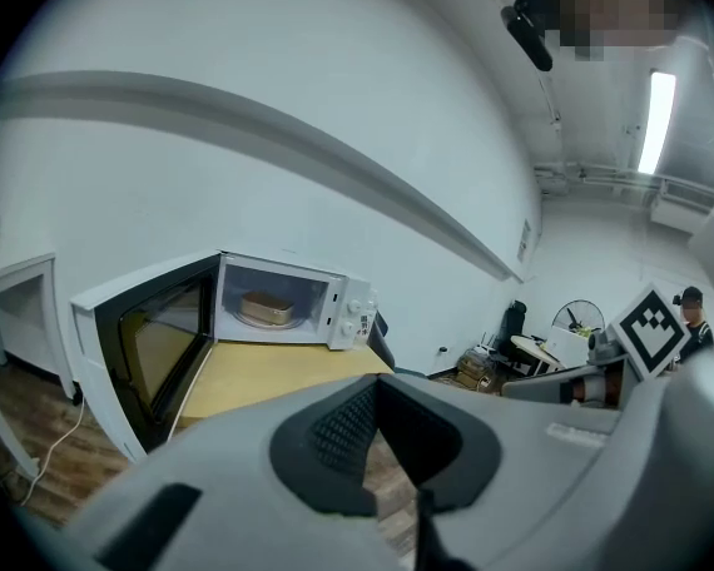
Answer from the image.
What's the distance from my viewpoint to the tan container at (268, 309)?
Roughly 0.57 metres
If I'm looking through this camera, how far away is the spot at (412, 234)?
Roughly 1.17 metres
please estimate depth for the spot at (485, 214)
Roughly 1.32 metres
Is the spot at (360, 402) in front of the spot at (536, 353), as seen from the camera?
Yes
